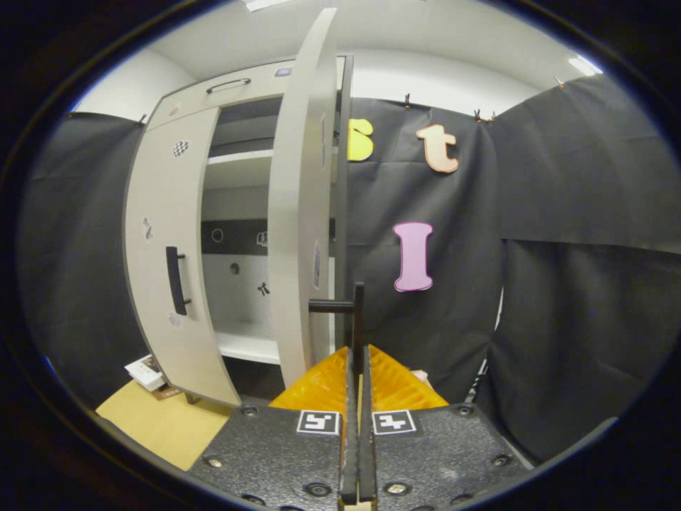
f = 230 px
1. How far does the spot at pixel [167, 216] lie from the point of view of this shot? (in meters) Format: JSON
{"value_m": 0.350}
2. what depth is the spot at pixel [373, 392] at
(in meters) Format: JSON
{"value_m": 0.083}
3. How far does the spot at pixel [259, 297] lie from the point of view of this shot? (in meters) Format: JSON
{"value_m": 0.709}
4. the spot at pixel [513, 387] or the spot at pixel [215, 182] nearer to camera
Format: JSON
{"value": "spot at pixel [215, 182]"}
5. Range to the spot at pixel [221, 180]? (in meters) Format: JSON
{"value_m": 0.525}
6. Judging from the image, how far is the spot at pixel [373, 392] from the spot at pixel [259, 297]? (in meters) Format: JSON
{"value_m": 0.693}
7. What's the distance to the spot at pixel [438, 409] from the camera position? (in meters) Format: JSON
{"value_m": 0.058}
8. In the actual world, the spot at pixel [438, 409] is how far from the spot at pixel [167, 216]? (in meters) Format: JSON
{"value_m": 0.503}
